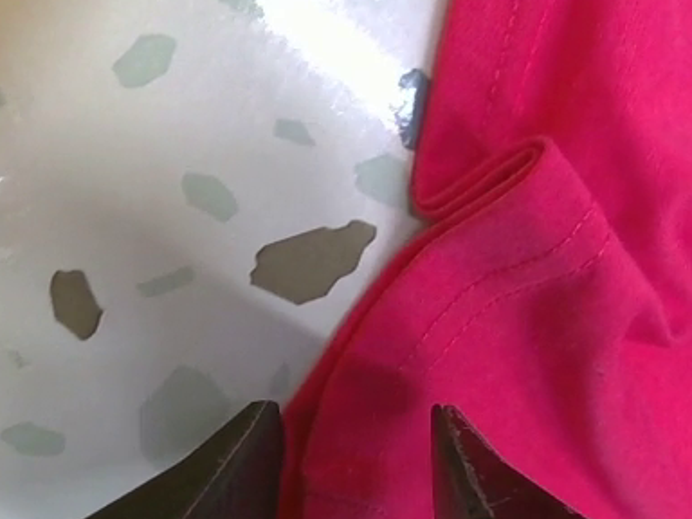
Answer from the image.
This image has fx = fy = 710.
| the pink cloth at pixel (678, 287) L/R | right |
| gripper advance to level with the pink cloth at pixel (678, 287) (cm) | 3.1 |
